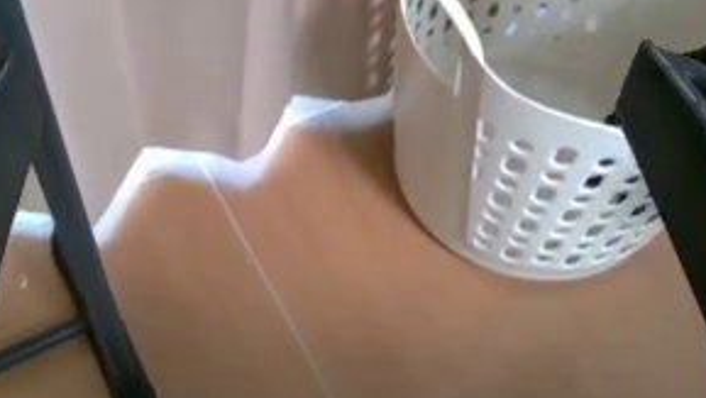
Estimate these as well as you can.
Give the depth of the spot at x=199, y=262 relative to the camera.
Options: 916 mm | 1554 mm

916 mm

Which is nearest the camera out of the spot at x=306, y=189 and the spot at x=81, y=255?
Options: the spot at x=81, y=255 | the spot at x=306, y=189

the spot at x=81, y=255

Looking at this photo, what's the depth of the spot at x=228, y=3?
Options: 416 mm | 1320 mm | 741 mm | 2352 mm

741 mm

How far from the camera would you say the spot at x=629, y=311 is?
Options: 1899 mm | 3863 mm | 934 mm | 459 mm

934 mm

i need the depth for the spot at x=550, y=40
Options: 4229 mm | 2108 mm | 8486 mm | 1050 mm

1050 mm

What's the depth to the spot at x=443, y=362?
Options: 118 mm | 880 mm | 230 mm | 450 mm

880 mm

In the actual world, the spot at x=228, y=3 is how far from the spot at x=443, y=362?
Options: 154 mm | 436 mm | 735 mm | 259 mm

436 mm

